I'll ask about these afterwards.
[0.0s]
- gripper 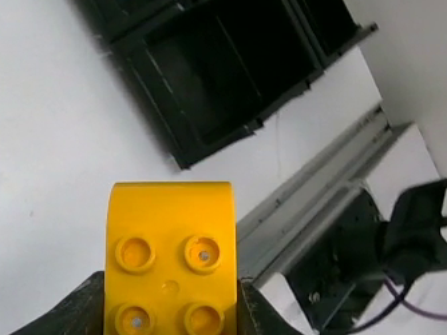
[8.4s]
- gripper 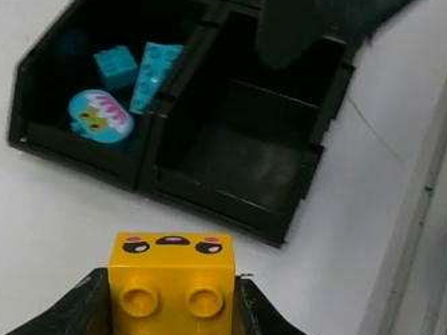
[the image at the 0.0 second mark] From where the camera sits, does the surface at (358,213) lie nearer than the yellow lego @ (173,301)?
Nope
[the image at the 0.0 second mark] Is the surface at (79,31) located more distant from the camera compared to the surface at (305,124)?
Nope
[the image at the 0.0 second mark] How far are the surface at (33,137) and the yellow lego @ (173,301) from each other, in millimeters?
My estimate is 309 mm.
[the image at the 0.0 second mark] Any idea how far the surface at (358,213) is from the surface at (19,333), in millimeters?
About 590 mm, straight-line.
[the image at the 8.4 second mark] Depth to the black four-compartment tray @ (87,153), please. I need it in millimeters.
415 mm or so.
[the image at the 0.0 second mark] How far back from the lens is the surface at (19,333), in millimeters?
It's 95 mm away.
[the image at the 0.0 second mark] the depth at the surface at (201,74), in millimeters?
The camera is 536 mm from the surface at (201,74).
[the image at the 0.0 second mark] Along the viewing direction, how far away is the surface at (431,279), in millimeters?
I'd estimate 750 mm.
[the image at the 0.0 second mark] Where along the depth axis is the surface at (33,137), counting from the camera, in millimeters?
That's 396 mm.
